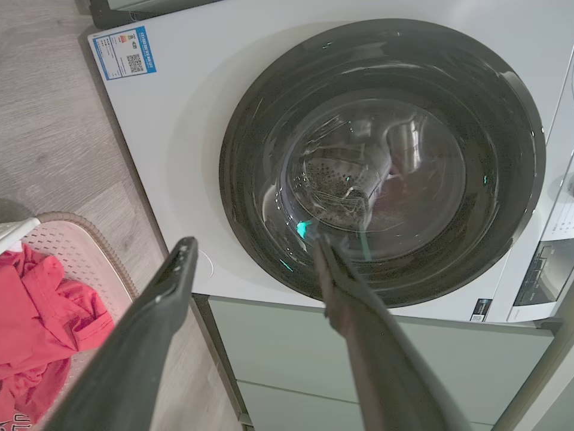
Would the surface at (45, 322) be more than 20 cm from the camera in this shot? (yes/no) Yes.
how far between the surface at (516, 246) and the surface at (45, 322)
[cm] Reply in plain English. The surface at (516, 246) and the surface at (45, 322) sit about 72.2 cm from each other.
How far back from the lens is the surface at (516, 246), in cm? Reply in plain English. The distance between the lens and the surface at (516, 246) is 49.7 cm.
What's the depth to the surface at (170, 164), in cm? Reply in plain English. The surface at (170, 164) is at a depth of 56.4 cm.
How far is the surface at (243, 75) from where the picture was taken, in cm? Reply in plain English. The scene depth at the surface at (243, 75) is 44.1 cm.
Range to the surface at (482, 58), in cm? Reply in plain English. In this image, the depth of the surface at (482, 58) is roughly 34.9 cm.
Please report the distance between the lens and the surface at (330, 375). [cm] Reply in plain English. Along the camera's viewing axis, the surface at (330, 375) is 86.5 cm out.
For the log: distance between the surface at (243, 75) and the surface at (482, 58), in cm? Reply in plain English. In the real scene, the surface at (243, 75) and the surface at (482, 58) are separated by 31.4 cm, point to point.
